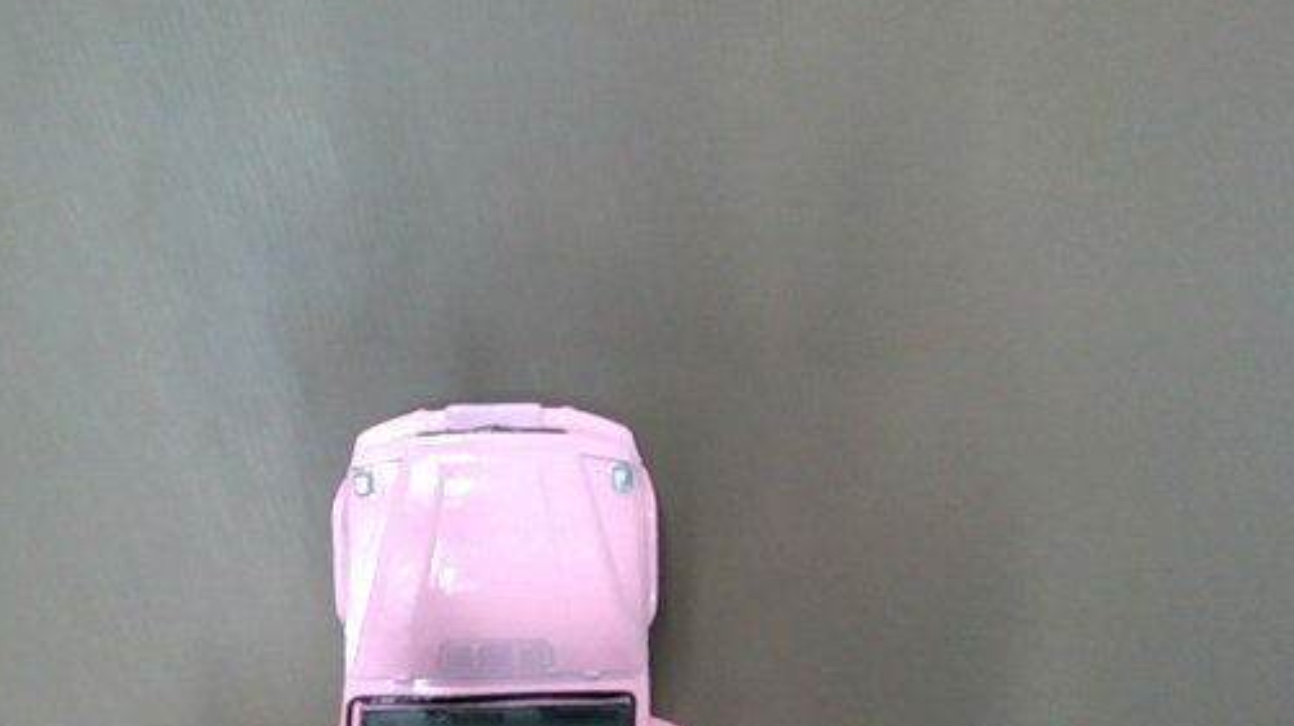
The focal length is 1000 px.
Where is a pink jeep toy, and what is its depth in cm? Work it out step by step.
Location: (492, 523)
Endpoints: (337, 599), (655, 590)
Size in the image = sqrt((655 - 337)^2 + (599 - 590)^2) = 318 px
True size ≈ 4.7 cm
Distance from the camera = focal length * true size / size in the image = 1000 * 4.7 / 318 = 14.8 cm
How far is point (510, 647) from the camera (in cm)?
14.0
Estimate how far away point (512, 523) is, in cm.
14.3
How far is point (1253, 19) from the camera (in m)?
0.17
